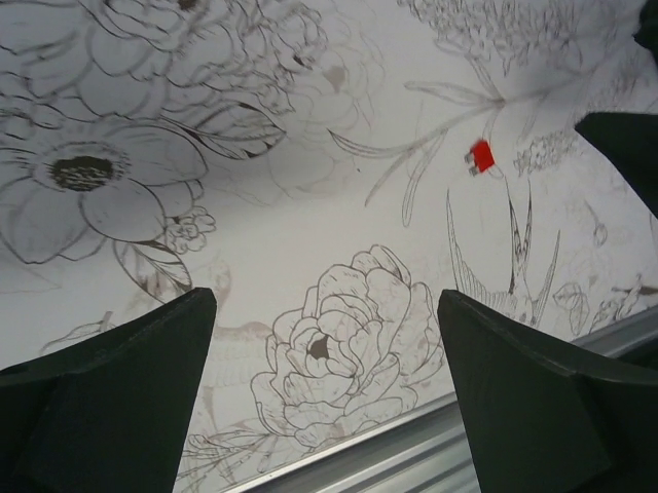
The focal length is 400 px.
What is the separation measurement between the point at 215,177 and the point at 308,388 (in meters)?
0.138

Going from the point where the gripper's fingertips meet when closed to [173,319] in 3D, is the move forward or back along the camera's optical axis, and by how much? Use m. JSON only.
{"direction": "back", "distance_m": 0.038}

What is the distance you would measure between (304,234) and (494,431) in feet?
0.479

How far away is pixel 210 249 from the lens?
0.659ft

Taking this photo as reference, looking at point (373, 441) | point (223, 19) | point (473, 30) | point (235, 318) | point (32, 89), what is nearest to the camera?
point (32, 89)

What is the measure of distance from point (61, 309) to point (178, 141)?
0.299 ft

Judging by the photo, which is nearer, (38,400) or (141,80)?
(38,400)

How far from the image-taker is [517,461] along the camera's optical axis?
0.086 m

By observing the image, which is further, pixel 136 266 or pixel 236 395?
pixel 236 395

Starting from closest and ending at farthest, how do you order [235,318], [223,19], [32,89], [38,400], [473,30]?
[38,400], [32,89], [223,19], [235,318], [473,30]

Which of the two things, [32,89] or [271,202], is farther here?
[271,202]

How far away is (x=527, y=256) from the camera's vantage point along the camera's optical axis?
31.6 cm

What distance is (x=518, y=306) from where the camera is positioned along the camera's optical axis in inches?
12.79

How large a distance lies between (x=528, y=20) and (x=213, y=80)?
0.707 feet

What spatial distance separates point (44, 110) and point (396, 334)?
0.224 m

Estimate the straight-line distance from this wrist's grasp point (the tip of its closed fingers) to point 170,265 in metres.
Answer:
0.084

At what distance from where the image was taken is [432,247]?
0.880ft

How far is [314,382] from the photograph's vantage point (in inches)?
9.76

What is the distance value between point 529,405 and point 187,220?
16.3 centimetres

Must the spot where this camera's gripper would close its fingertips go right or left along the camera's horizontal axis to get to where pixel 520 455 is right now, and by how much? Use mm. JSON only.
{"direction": "right", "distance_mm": 47}

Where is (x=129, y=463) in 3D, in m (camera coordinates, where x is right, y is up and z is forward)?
(-0.044, -0.047, 0.088)

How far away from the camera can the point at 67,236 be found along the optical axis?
0.172 meters

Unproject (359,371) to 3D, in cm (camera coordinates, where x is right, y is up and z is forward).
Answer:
(1.9, -8.1, 26.3)

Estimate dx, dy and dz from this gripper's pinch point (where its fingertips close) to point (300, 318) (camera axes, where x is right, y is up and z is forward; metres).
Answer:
(-0.010, -0.023, 0.084)

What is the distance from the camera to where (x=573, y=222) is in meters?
0.334

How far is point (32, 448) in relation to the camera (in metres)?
0.061

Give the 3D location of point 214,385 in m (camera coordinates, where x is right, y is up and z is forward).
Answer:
(-0.062, -0.075, 0.218)
